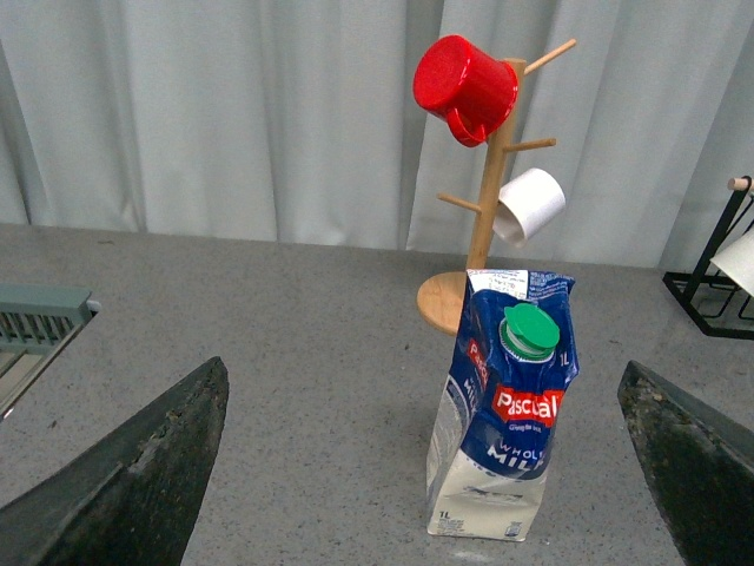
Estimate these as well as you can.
How far left/right must the TCP travel to sit in line with the red mug at pixel (464, 87)? Reply in plain English.
=> Estimate: 64 millimeters to the right.
Forward distance along the tool axis, fingertips to the red mug at pixel (464, 87)? Reply in plain English.
=> Roughly 346 millimeters ahead of the tips.
Looking at the wrist feed, should the fingers be moved up or down to point at the red mug at pixel (464, 87)? Reply in plain English.
=> Go up to aim at the red mug at pixel (464, 87).
